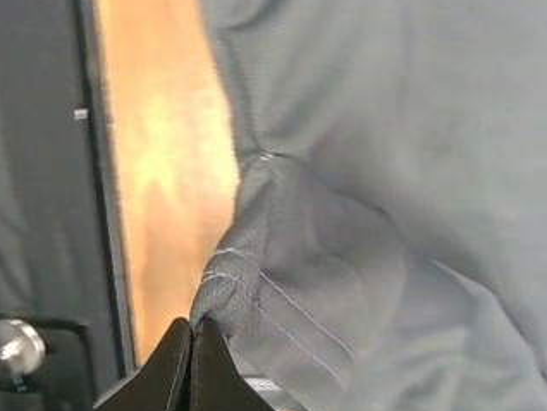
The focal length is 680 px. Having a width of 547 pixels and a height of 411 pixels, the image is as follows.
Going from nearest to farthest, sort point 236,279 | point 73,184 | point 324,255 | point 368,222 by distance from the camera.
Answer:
point 236,279, point 324,255, point 368,222, point 73,184

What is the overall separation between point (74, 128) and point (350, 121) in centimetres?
11.3

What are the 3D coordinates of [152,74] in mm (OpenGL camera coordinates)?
(-48, 51, -265)

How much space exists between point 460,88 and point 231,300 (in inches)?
5.42

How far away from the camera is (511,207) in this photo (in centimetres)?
25.5

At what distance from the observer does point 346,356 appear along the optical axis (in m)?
0.24

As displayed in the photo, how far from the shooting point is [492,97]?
0.806 ft

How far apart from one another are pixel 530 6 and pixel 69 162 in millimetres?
184

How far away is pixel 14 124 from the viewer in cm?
28.0

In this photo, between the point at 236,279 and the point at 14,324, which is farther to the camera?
the point at 14,324

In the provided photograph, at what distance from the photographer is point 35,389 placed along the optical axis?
0.31 meters

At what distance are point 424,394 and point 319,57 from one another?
0.14m

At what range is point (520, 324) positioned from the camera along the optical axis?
0.873 feet

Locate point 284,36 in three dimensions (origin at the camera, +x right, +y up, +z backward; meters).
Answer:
(0.004, 0.061, -0.249)

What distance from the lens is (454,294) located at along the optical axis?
25.9 centimetres

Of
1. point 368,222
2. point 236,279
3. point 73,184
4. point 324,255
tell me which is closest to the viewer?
point 236,279

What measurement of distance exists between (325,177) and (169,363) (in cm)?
15.7

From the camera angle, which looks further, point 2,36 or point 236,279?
point 2,36

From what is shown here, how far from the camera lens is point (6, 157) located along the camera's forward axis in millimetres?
285

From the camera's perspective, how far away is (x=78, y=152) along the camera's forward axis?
28.0 centimetres

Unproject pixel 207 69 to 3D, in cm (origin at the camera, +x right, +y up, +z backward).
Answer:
(-2.6, 5.2, -26.1)

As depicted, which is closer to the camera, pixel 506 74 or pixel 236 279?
pixel 236 279

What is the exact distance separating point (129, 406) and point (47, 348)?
0.758 feet
